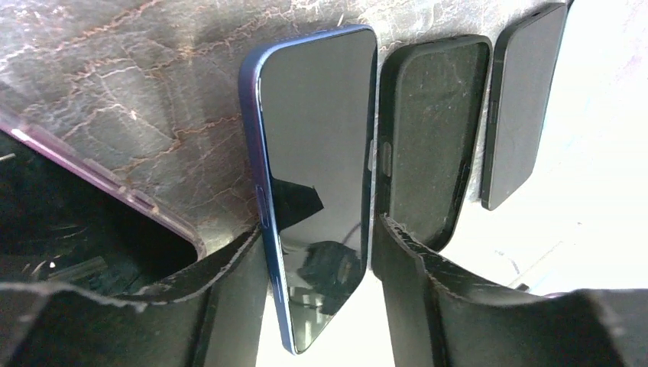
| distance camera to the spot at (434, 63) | 17.0 centimeters |
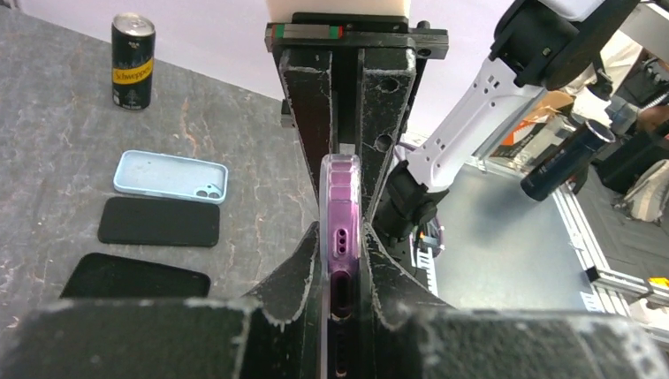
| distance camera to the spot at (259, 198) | 61.8 centimeters |
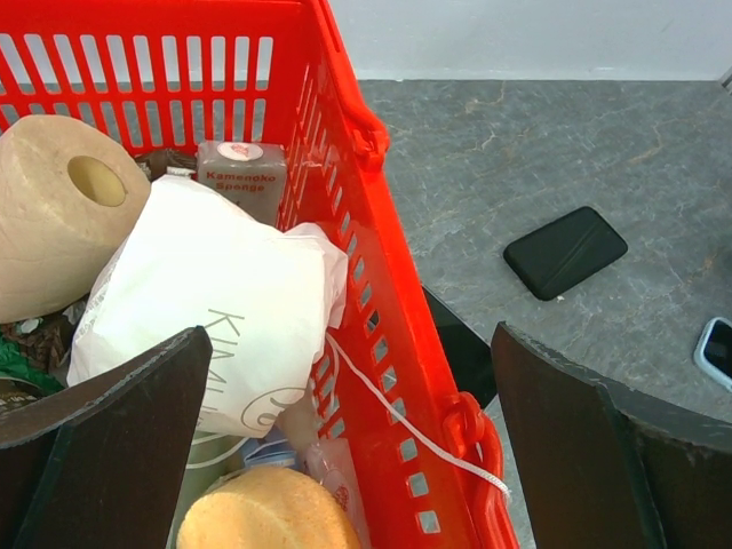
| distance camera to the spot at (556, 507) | 10.4 centimeters |
